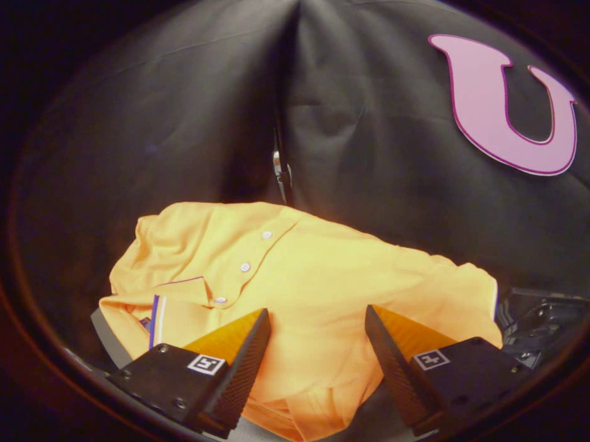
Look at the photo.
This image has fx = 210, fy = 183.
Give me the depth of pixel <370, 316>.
Its depth is about 11.6 centimeters.
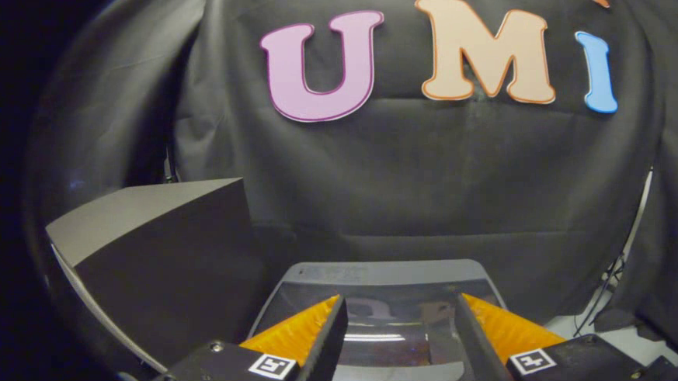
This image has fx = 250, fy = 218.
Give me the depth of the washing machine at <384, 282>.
Its depth is about 38.6 centimeters.
